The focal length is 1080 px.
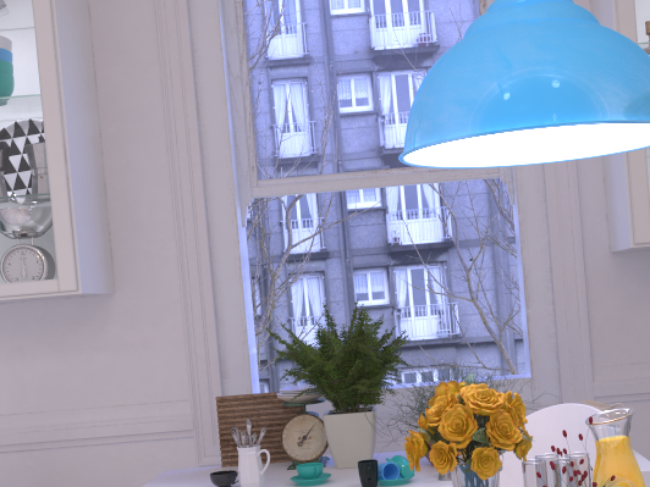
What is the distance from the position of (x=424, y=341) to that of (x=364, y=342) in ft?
13.1

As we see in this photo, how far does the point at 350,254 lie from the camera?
7.27 meters

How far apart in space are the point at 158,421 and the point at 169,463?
159 mm

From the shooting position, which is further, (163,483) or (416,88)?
(416,88)

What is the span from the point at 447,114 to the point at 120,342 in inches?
90.4

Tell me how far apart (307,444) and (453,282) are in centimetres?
390

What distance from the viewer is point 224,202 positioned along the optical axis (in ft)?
13.2

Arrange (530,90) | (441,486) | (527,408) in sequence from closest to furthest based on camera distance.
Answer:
(530,90) → (441,486) → (527,408)

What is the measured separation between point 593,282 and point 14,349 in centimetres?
211

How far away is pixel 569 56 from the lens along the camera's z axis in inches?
75.7

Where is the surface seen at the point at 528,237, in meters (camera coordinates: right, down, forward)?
(0.74, -0.02, 3.91)

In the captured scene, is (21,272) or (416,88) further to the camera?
(416,88)

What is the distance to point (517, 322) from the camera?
7.16 metres

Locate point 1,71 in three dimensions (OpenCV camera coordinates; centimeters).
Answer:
(-104, -55, 365)

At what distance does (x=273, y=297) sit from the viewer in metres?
5.25

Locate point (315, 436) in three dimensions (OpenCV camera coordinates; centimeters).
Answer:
(-3, 62, 345)

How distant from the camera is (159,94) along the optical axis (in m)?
4.01

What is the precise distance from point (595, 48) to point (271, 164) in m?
2.28

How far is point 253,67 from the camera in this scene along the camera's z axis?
13.6 ft

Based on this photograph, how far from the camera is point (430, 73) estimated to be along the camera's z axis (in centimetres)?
209

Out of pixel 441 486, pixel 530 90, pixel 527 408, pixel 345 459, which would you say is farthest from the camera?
pixel 527 408

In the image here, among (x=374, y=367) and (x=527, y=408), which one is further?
(x=527, y=408)

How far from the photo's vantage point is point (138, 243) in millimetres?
3995
